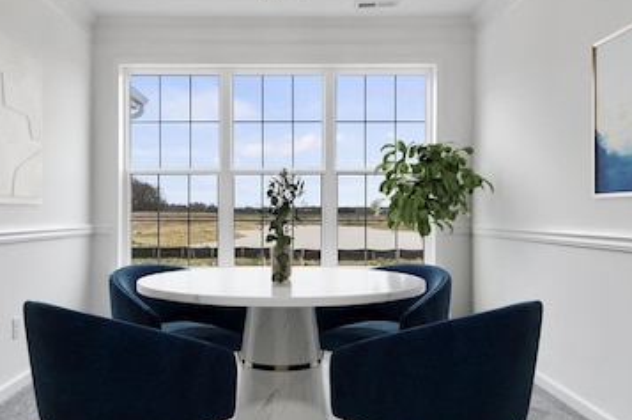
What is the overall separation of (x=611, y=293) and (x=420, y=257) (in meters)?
2.26

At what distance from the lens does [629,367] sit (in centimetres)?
280

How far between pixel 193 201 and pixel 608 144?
3161 millimetres

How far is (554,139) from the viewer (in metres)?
3.53

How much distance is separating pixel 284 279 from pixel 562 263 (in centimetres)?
176

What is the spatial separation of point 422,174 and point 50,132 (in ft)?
8.28

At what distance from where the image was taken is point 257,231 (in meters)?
5.08

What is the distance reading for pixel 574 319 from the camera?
3310 mm

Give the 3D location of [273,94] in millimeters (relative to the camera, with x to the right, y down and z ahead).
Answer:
(-352, -943, 5057)

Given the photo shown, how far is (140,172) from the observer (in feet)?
16.4

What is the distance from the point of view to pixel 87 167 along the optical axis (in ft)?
15.5

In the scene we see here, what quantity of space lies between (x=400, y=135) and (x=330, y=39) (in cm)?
96

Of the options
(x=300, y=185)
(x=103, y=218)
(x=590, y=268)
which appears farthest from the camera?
(x=103, y=218)

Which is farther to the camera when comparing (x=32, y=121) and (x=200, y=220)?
(x=200, y=220)

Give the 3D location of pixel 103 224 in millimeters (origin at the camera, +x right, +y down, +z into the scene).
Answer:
(-1665, 110, 4789)

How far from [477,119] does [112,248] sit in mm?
3010

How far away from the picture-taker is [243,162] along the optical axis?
16.6 ft

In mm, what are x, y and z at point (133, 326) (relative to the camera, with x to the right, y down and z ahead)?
(-523, 334, 1763)

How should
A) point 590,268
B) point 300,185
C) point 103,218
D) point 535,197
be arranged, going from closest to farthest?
point 300,185, point 590,268, point 535,197, point 103,218

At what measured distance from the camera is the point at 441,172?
435cm

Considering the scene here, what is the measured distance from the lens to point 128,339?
1.75m

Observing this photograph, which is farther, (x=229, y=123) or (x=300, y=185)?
(x=229, y=123)
